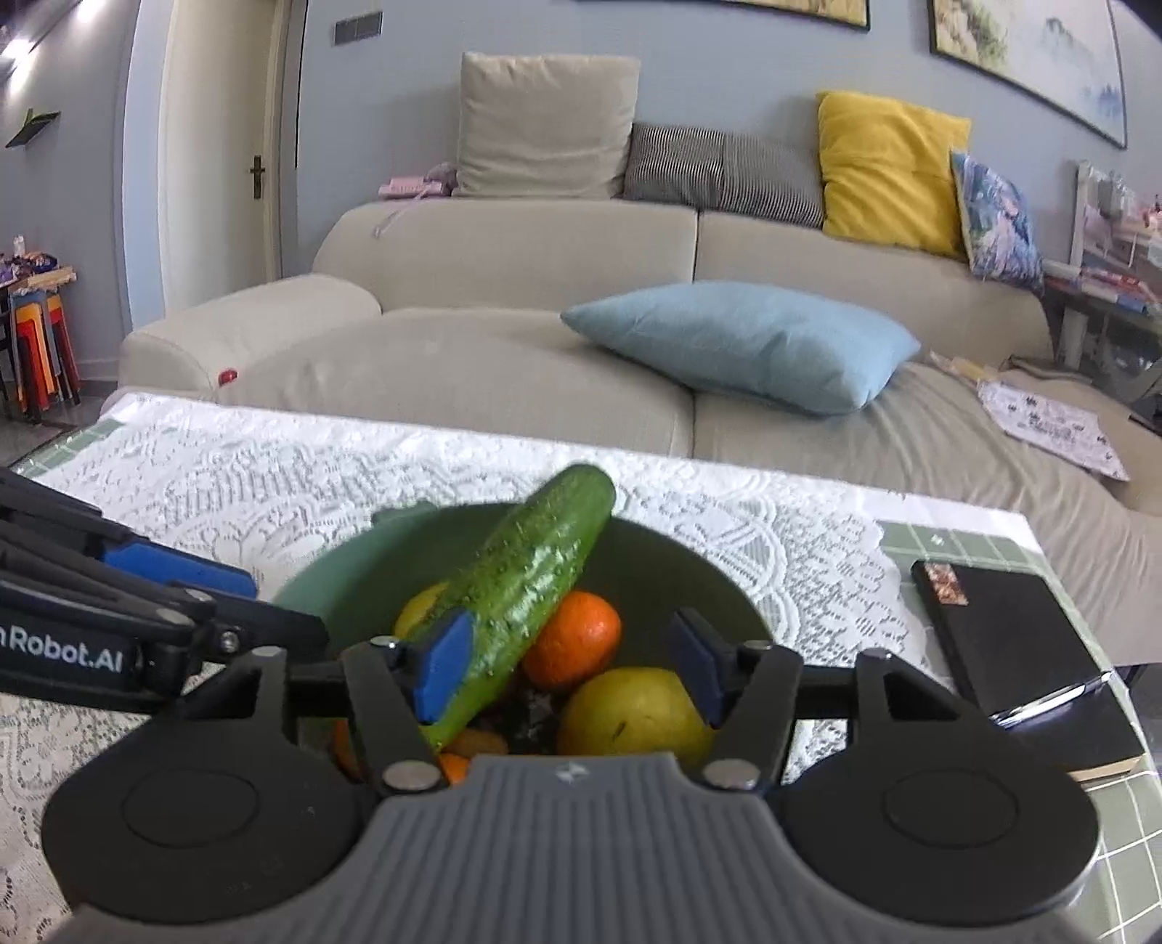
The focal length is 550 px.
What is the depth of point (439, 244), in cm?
119.3
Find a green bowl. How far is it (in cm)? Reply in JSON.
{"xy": [356, 588], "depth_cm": 23.2}
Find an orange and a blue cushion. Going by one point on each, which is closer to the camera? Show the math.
Orange: at (574, 647), depth ≈ 21.3 cm
Blue cushion: at (821, 355), depth ≈ 56.8 cm
Comparison: 21.3 < 56.8
Closer to the camera: orange
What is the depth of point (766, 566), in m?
0.366
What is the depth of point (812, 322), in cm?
60.9
